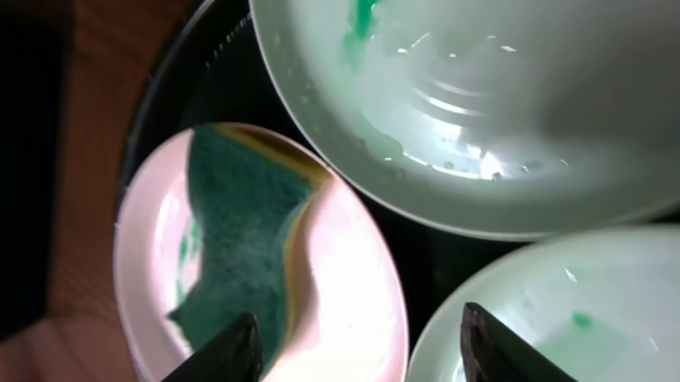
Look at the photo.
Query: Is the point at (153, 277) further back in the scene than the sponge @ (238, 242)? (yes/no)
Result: yes
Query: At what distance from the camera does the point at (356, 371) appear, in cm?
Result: roughly 19.1 cm
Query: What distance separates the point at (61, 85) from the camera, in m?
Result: roughly 0.283 m
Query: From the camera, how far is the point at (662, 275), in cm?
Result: roughly 11.8 cm
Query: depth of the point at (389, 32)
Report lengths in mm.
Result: roughly 152 mm
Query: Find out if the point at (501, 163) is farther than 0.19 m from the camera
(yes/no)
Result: no
